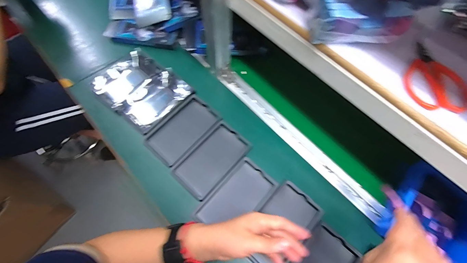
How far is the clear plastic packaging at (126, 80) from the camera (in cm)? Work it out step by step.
Opposite edges: (99, 98), (147, 55)
Physical size: about 15.7 cm
Size in pixels = sqrt((147 - 99)^2 + (98 - 55)^2) = 64 px
Focal length: about 220 px
Depth = focal length * physical size / size in pixels = 220 * 15.7 / 64 = 54.0 cm
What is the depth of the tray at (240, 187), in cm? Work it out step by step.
Opposite edges: (256, 165), (205, 223)
Physical size: about 15.3 cm
Size in pixels = sqrt((256 - 205)^2 + (223 - 165)^2) = 77 px
Depth = focal length * physical size / size in pixels = 220 * 15.3 / 77 = 43.7 cm
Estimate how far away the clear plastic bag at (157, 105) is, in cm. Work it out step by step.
Opposite edges: (131, 123), (181, 79)
Physical size: about 15.6 cm
Size in pixels = sqrt((181 - 131)^2 + (123 - 79)^2) = 67 px
Depth = focal length * physical size / size in pixels = 220 * 15.6 / 67 = 51.2 cm
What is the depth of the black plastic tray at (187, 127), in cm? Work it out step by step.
Opposite edges: (156, 155), (207, 106)
Physical size: about 15.8 cm
Size in pixels = sqrt((207 - 156)^2 + (155 - 106)^2) = 71 px
Depth = focal length * physical size / size in pixels = 220 * 15.8 / 71 = 49.0 cm
